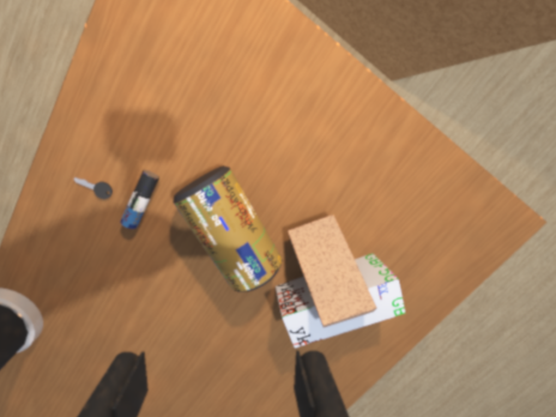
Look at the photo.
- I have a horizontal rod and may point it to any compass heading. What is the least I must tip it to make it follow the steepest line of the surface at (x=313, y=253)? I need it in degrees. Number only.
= 48
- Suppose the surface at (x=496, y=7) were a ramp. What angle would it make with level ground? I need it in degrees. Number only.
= 90
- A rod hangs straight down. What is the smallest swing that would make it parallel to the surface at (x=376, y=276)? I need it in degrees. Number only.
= 0
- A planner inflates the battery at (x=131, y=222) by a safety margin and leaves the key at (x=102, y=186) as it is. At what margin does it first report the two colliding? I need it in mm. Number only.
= 22
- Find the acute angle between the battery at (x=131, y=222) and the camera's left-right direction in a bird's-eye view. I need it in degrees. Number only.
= 58
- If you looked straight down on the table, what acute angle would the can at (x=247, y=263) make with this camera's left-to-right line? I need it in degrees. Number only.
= 63
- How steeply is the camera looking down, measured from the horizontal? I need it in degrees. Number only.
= 72
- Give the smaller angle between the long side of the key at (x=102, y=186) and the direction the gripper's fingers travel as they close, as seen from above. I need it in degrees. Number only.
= 8
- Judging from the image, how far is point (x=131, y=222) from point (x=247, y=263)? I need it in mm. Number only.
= 138
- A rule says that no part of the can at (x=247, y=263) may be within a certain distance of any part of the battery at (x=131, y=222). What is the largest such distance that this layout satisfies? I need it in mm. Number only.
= 27
